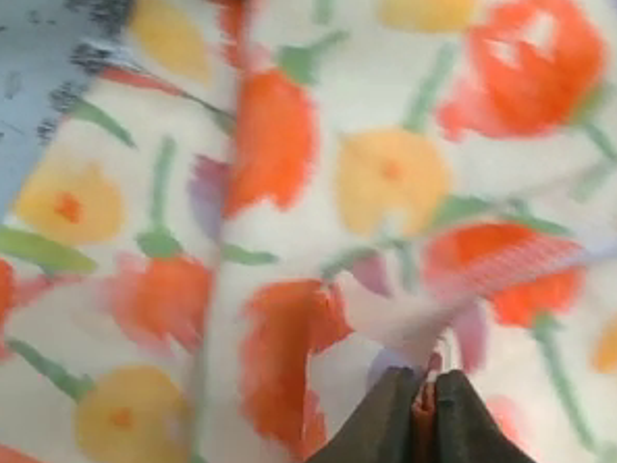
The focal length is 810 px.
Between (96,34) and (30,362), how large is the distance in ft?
0.307

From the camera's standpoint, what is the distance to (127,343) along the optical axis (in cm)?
21.1

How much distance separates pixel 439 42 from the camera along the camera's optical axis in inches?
7.87

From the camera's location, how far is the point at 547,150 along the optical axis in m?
0.197

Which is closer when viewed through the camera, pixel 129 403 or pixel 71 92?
pixel 129 403

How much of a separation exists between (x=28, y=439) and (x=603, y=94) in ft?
0.535

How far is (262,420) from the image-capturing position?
198 mm

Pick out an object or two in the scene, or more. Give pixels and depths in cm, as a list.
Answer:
- cloth [603, 192]: 18.9 cm

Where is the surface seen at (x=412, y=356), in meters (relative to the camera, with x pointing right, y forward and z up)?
(0.024, 0.187, -0.028)

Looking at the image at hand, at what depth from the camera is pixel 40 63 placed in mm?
243

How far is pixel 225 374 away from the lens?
0.201 m

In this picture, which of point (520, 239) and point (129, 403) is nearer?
point (520, 239)

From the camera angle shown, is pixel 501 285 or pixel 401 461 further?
pixel 501 285

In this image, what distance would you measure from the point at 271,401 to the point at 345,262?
0.125 ft

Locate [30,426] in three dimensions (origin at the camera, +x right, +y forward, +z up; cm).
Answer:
(-6.6, 20.5, -4.7)

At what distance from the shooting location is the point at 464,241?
0.193 meters

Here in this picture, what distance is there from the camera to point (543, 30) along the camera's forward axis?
0.646 ft

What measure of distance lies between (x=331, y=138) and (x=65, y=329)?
79mm
